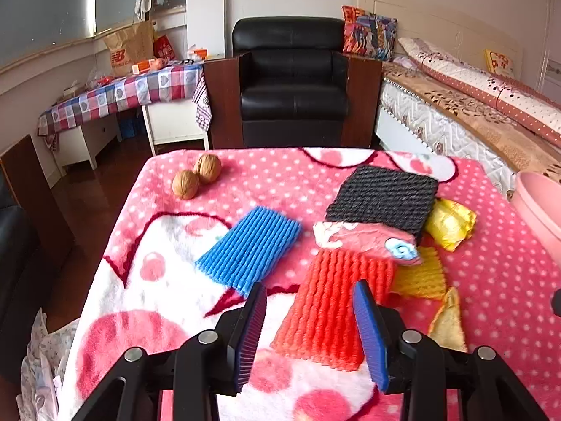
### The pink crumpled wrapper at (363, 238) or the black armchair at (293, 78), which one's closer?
The pink crumpled wrapper.

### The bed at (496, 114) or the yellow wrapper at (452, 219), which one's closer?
The yellow wrapper.

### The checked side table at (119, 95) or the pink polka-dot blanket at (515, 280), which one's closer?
The pink polka-dot blanket.

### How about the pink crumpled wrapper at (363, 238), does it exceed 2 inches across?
No.

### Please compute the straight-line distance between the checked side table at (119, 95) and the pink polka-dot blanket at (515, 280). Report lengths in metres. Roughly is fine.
About 1.69 metres.

